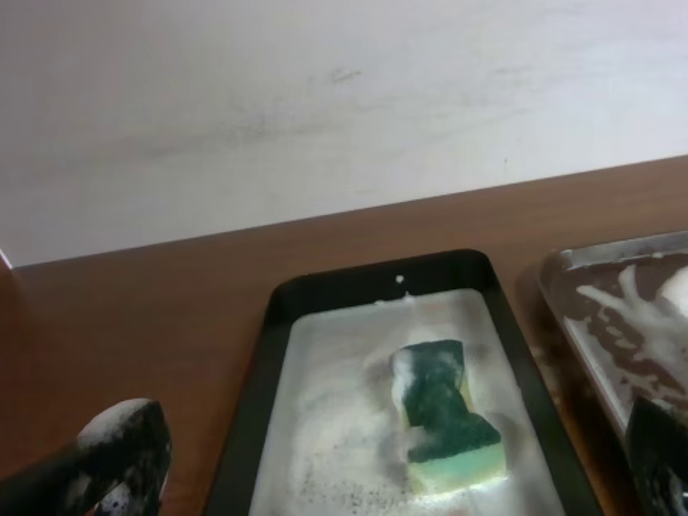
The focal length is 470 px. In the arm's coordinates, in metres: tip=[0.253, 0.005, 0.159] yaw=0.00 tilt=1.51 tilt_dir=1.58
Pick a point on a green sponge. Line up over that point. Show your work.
Green sponge: at (455, 456)
Spot straight below the gripper: below the picture
Gap right in the picture ≈ 0.008 m
Gap up in the picture ≈ 0.097 m
Picture right, in the arm's axes = (cos(yaw), sin(yaw)) = (cos(0.00), sin(0.00)) = (1.000, 0.000)
Picture up, in the arm's axes = (-sin(yaw), cos(yaw)) = (0.000, 1.000)
Move = gap right · picture right + gap up · picture up = 0.008 · (1.000, 0.000) + 0.097 · (0.000, 1.000) = (0.008, 0.097) m
New position = tip + move = (0.253, 0.005) + (0.008, 0.097) = (0.261, 0.102) m
Length of the move = √(0.008² + 0.097²) = 0.097 m
Lined up before the move (within 0.02 m)? 0.097 ≥ 0.02, so no
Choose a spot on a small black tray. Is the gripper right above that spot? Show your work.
Small black tray: at (455, 270)
Spot straight below the gripper: below the picture
Gap right in the picture ≈ 0.025 m
Gap up in the picture ≈ 0.288 m
Picture right, in the arm's axes = (cos(yaw), sin(yaw)) = (cos(0.00), sin(0.00)) = (1.000, 0.000)
Picture up, in the arm's axes = (-sin(yaw), cos(yaw)) = (0.000, 1.000)
Move = gap right · picture right + gap up · picture up = 0.025 · (1.000, 0.000) + 0.288 · (0.000, 1.000) = (0.025, 0.288) m
New position = tip + move = (0.253, 0.005) + (0.025, 0.288) = (0.278, 0.293) m
Length of the move = √(0.025² + 0.288²) = 0.289 m
Lined up (within 0.02 m)? 0.289 ≥ 0.02, so no
